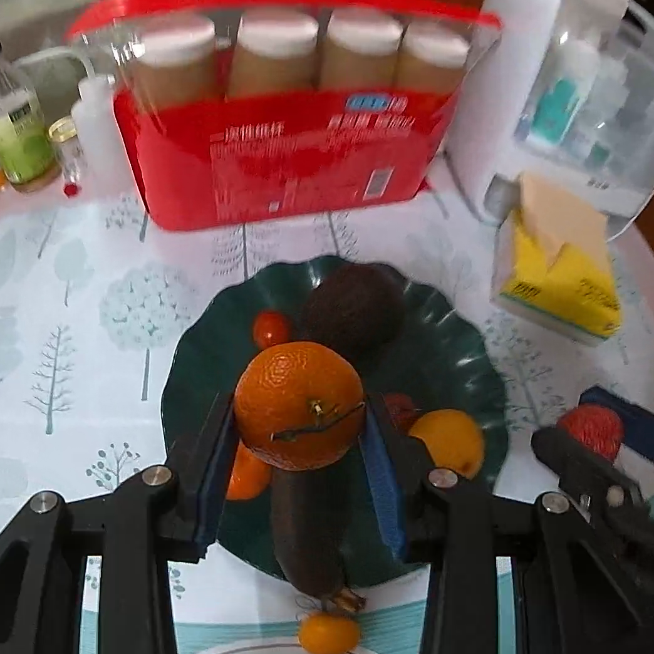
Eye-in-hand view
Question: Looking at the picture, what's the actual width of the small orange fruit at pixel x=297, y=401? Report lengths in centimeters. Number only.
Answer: 3.7

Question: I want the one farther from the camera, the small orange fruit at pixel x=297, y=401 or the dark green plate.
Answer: dark green plate

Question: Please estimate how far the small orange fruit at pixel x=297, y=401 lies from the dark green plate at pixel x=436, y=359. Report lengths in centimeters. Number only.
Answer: 21.1

